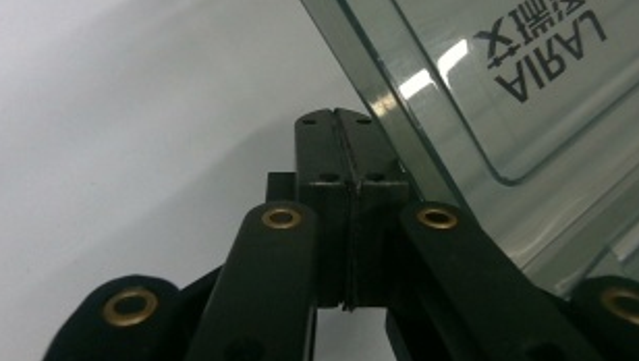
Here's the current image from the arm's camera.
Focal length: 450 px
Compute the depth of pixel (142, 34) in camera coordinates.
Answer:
Approximately 11.2 cm.
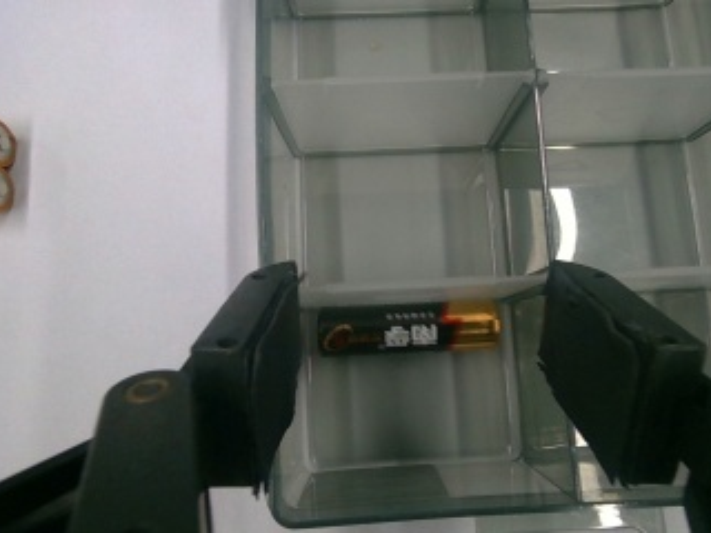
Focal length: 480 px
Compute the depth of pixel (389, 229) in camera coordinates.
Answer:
Approximately 14.8 cm.
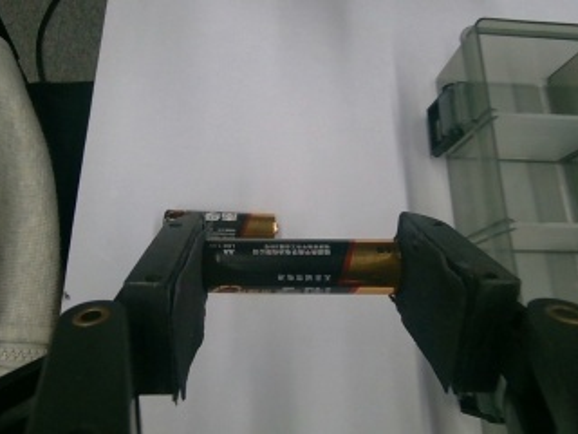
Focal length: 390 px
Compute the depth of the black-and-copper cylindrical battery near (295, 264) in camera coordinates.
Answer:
Approximately 8.4 cm.
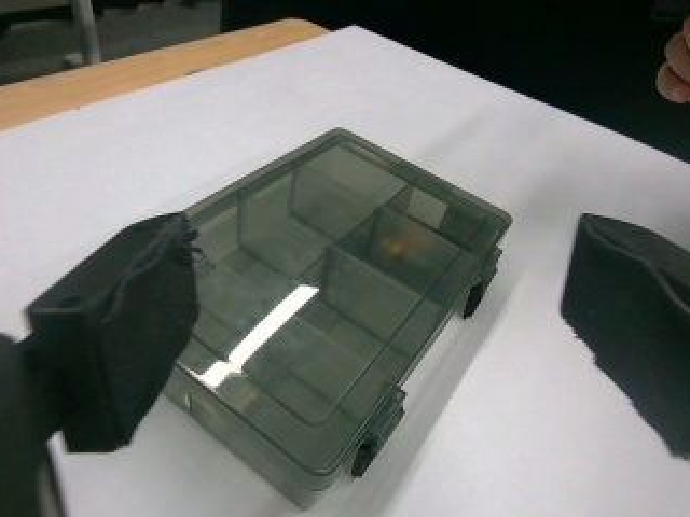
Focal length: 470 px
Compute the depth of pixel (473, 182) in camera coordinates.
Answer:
Approximately 39.3 cm.
